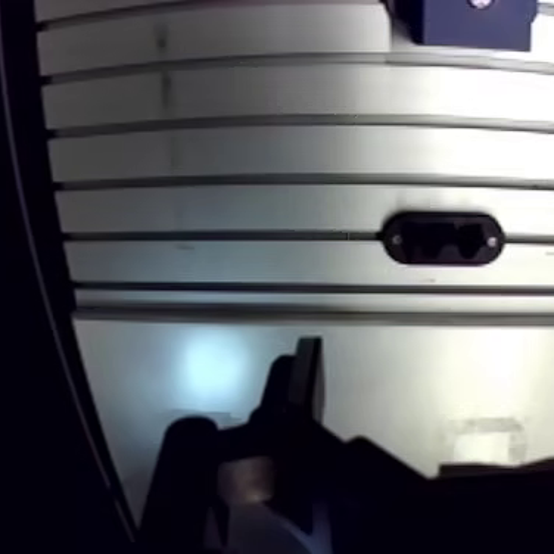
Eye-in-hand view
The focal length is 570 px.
How wide must the gripper open to fit around the black fixture?
about 46mm
Estimate the camera's range to the black fixture.
about 471mm
Estimate the actual length of the black fixture.
about 110mm
